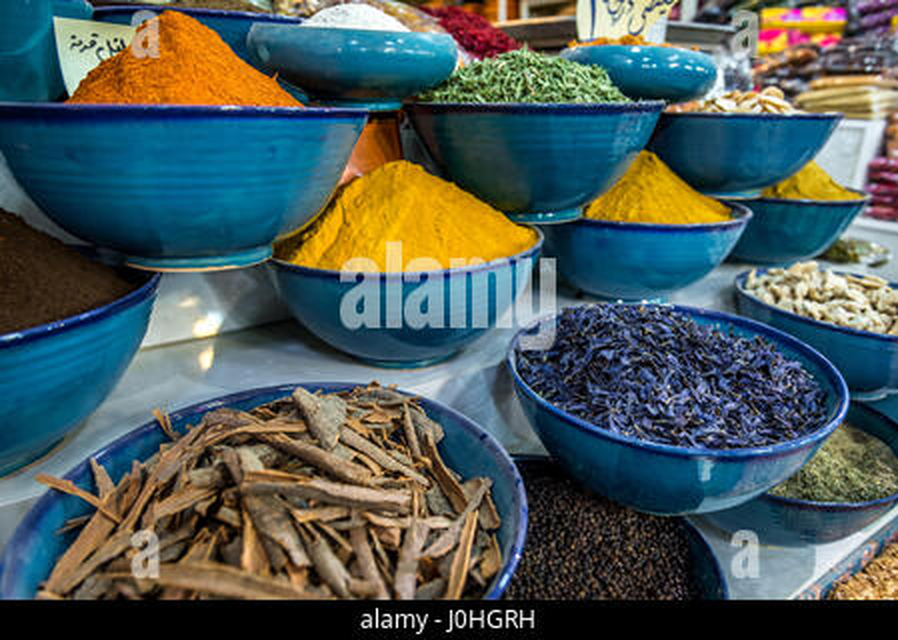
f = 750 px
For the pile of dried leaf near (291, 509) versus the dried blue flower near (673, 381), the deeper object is the dried blue flower.
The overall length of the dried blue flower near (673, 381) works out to 25.4 cm.
